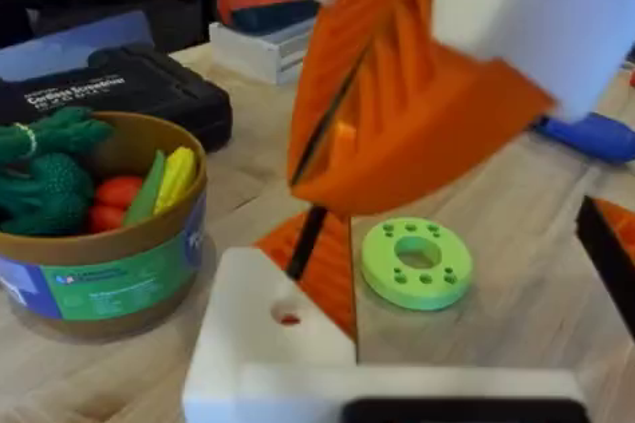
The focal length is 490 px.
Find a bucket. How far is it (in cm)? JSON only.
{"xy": [98, 284], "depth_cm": 27.6}
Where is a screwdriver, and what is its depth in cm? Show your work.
Pixel: (599, 135)
Edges: (591, 155), (605, 116)
Span in the image = sqrt((605 - 591)^2 + (155 - 116)^2) = 41 px
True span ≈ 4.6 cm
Depth = focal length * true span / span in the image = 490 * 4.6 / 41 = 55.0 cm
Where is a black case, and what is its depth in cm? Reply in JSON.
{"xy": [131, 80], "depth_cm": 47.4}
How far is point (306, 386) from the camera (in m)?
0.10
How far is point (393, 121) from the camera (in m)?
0.12
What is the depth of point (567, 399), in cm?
9.4
